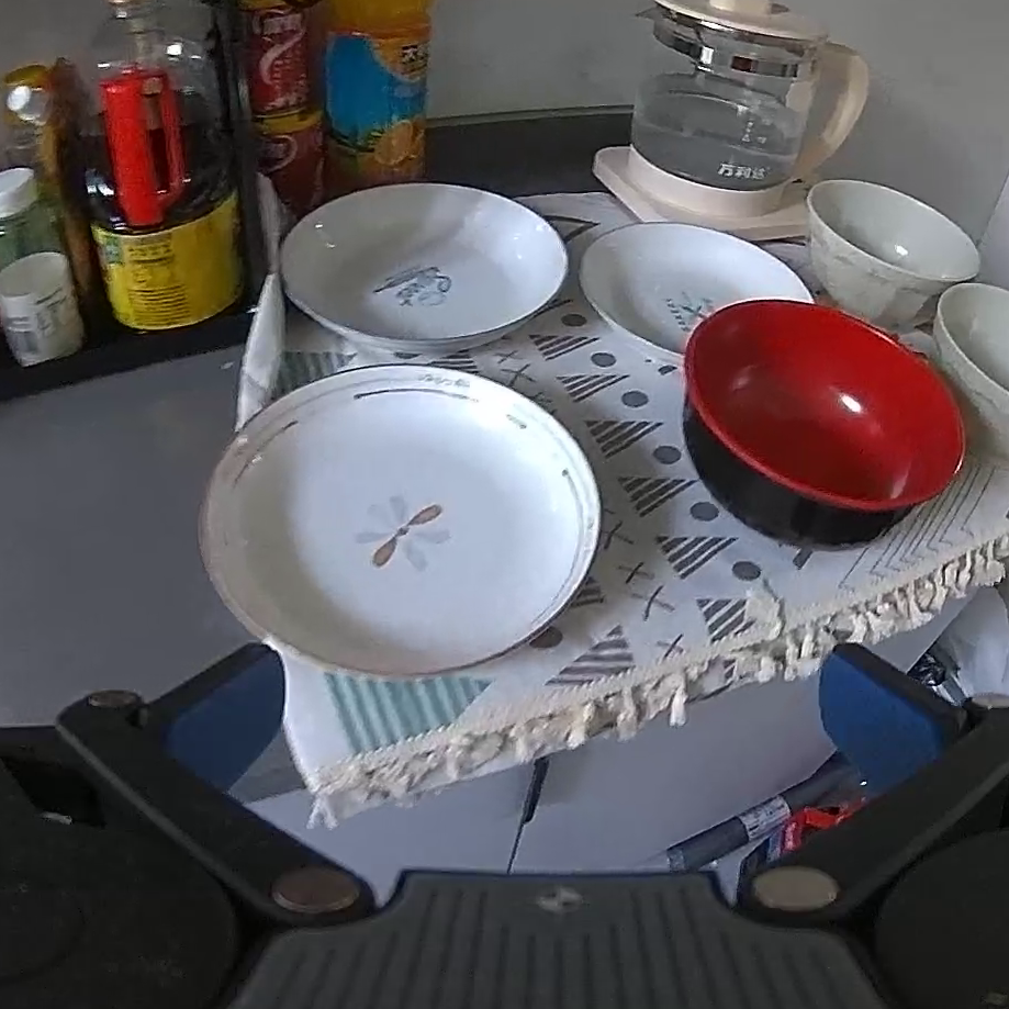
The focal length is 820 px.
the white plate near [402, 522] width estimate: 20.3 cm
measured distance the red-rimmed bowl near [823, 428] to the patterned cloth near [688, 606]: 15.6 cm
nearer the camera, the red-rimmed bowl near [823, 428] or the patterned cloth: The patterned cloth
